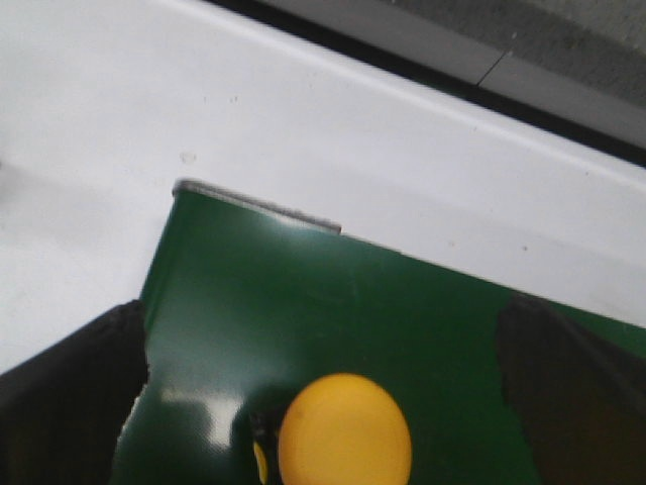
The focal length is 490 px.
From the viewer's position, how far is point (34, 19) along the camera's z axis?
30.9 centimetres

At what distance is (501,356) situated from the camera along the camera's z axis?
0.102 m

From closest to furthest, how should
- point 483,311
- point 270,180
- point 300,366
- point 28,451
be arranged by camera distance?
1. point 28,451
2. point 300,366
3. point 483,311
4. point 270,180

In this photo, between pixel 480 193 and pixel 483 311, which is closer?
pixel 483 311

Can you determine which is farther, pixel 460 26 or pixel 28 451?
pixel 460 26

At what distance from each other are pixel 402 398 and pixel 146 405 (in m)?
0.106

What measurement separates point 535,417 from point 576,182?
13.02 inches

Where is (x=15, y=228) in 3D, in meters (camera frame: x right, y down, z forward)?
(-0.163, 0.005, 0.264)

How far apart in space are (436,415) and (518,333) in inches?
5.46

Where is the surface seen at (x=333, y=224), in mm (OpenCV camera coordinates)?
(5, 2, 237)

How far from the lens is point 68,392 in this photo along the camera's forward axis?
7.3cm

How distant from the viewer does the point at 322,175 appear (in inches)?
12.75

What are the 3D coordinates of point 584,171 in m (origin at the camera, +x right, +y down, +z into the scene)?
(0.199, -0.037, 0.381)

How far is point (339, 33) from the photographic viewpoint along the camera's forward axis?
36.0 cm

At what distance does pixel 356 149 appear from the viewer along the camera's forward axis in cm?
33.7

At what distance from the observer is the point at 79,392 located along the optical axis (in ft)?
0.251

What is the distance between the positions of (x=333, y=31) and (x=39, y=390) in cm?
33.5

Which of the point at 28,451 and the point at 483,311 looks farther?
the point at 483,311

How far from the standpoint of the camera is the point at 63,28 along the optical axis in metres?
0.312

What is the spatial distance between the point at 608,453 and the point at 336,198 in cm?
25.7

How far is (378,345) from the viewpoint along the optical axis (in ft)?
0.730

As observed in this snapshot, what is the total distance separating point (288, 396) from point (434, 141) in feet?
0.719

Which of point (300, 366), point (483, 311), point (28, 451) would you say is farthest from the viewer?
point (483, 311)
